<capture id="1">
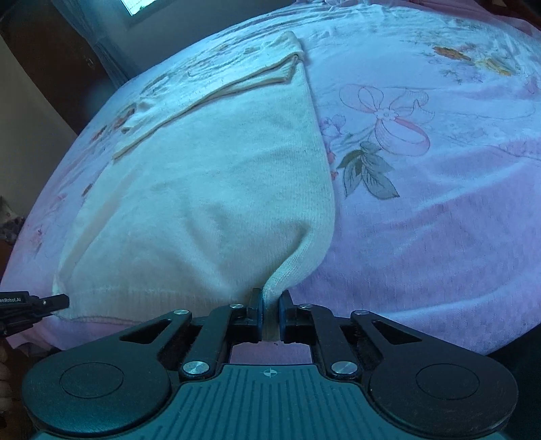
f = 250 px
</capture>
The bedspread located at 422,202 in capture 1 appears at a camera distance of 0.142 m.
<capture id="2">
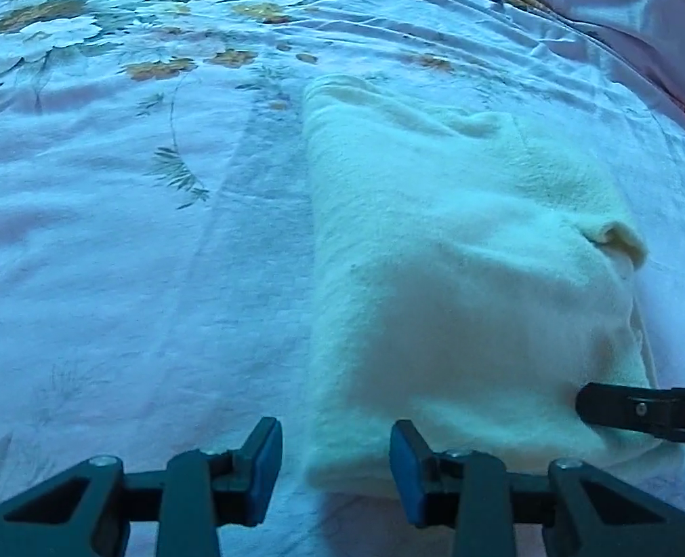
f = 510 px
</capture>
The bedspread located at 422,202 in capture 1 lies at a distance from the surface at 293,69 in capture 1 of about 0.284 m.
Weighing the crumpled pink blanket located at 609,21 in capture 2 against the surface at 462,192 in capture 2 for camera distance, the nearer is the surface at 462,192 in capture 2.
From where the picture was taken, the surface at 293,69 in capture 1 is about 0.311 m away.
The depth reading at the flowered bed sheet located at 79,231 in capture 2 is 0.235 m.
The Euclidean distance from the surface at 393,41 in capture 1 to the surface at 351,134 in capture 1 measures 0.288 m.
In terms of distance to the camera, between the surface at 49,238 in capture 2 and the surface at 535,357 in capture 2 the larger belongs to the surface at 49,238 in capture 2.
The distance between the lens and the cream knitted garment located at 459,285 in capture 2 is 0.183 m.
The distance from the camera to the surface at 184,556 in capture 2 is 0.062 m.
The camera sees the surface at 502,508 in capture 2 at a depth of 0.075 m.
